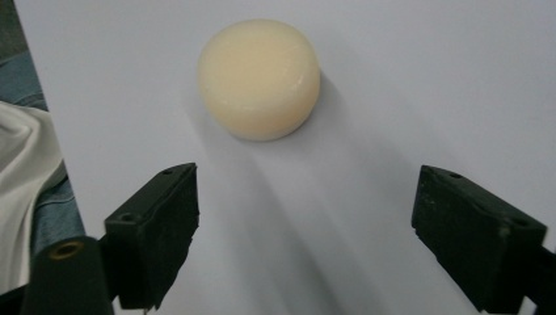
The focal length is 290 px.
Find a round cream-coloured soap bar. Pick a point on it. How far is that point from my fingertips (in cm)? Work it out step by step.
Where the fingertips would meet: at (300, 173), depth ≈ 11.2 cm
Round cream-coloured soap bar: at (260, 79), depth ≈ 13.7 cm
Ahead = object depth - fingertip depth = 13.7 - 11.2 = 2.5 cm
Right of the fingertips ≈ -1.7 cm
Down from the fingertips ≈ -4.4 cm
Distance = √(ahead² + right² + down²) = √(2.5² + (-1.7)² + (-4.4)²) = 5.3 cm
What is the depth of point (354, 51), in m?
0.19
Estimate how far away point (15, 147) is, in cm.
26.5
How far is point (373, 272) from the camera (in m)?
0.14
